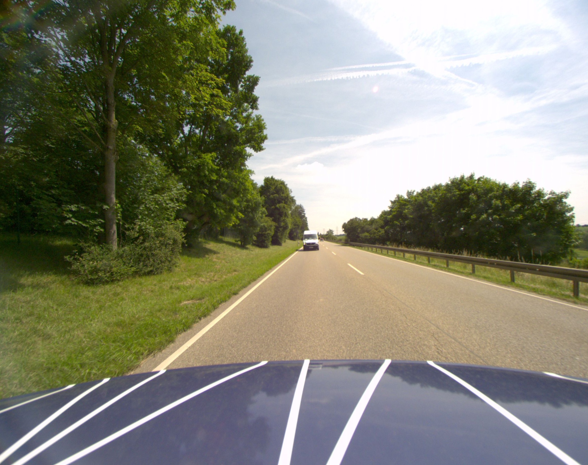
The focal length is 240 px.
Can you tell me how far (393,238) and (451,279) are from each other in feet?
144

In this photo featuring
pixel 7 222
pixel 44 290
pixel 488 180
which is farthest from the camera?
pixel 488 180

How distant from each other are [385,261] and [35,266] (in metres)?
17.2

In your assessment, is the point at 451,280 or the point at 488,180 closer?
the point at 451,280

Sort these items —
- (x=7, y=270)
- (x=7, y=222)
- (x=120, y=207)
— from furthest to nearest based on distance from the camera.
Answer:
1. (x=7, y=222)
2. (x=120, y=207)
3. (x=7, y=270)

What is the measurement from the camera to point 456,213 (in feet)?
100

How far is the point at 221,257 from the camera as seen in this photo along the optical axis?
19.4 m

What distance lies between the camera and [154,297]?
26.3 feet

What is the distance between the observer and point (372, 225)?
44323mm

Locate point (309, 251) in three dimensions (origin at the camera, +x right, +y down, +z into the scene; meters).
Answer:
(1.91, 2.34, 29.28)

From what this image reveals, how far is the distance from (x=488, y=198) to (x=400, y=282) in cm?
1921

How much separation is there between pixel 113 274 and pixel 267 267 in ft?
23.4

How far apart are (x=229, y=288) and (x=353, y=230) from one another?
1600 inches

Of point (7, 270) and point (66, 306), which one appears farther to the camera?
point (7, 270)

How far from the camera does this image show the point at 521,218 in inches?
712

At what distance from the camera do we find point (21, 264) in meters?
8.79

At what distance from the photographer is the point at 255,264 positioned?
16.7m

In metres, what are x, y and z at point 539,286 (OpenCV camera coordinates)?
(9.46, 2.09, 8.62)

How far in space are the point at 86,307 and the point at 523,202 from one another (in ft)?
93.1

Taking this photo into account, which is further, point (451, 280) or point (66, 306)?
point (451, 280)

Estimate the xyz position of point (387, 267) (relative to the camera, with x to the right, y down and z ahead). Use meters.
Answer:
(5.22, 1.96, 13.06)

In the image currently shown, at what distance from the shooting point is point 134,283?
9.24m

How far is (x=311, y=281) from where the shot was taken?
30.0 feet
